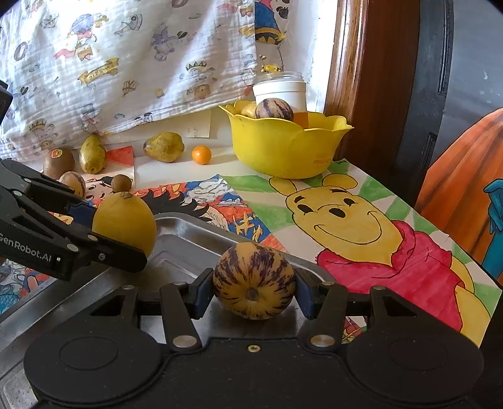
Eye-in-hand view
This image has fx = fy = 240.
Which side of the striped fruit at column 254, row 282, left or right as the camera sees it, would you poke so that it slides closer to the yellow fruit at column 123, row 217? Right.
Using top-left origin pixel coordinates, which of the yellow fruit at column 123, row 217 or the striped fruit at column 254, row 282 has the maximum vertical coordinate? The striped fruit.
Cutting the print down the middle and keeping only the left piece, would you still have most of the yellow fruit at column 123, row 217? Yes.
